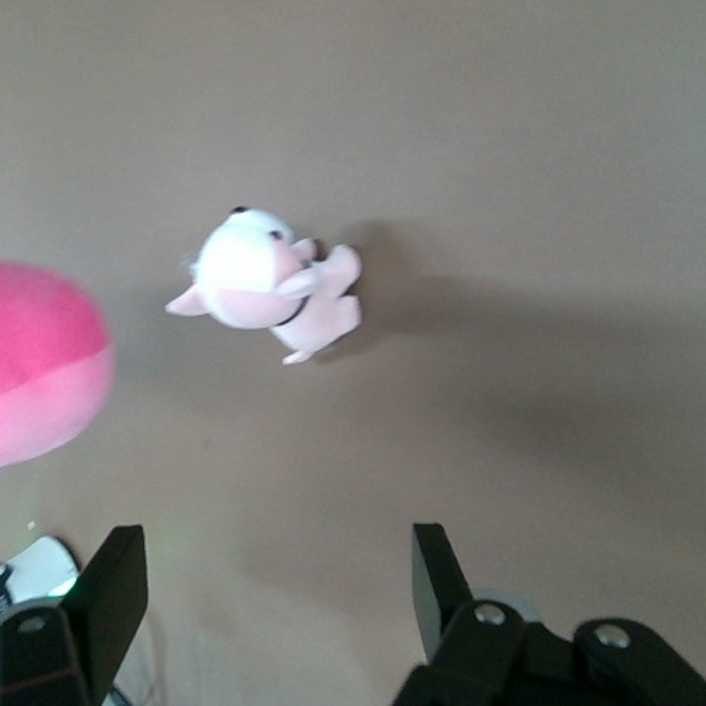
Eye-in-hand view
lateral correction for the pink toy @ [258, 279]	Left by 4 cm
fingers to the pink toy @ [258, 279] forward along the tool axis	41 cm
